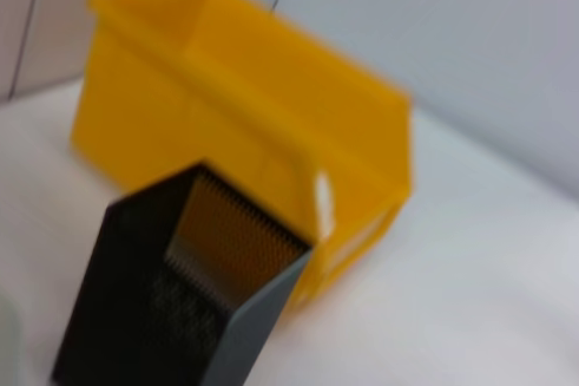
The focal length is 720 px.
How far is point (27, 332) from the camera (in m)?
0.376
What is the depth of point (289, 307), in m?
0.461
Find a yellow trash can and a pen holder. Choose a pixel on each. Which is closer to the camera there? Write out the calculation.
Yellow trash can: at (238, 116), depth ~ 41.6 cm
Pen holder: at (181, 293), depth ~ 29.1 cm
Depths: 29.1 < 41.6
Answer: pen holder
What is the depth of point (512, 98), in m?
0.778
